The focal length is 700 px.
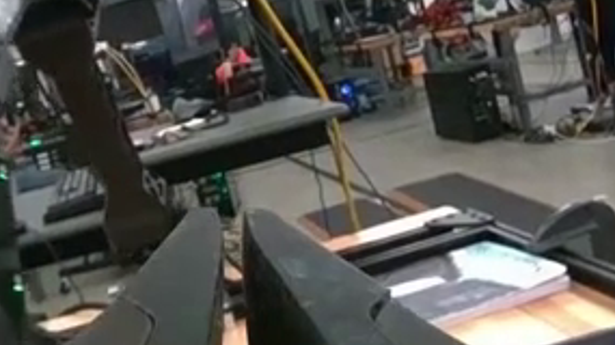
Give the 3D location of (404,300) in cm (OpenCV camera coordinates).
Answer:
(8.9, 12.3, 72.2)

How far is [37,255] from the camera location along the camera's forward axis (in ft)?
3.611

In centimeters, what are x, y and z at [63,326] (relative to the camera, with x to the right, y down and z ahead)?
(-28.2, 17.9, 78.4)

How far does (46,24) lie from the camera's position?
56.3cm

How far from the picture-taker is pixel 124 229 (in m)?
0.718

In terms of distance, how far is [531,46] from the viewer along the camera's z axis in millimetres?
5063

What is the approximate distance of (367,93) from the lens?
5.546 meters

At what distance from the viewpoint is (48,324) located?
0.812 meters

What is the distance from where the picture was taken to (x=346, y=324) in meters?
0.071

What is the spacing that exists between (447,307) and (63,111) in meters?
0.403

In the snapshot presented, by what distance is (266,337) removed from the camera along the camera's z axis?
0.307 ft

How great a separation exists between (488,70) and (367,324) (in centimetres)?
468.0

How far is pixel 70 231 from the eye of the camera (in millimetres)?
1091

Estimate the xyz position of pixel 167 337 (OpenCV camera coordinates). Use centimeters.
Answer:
(-1.3, 1.6, 6.6)
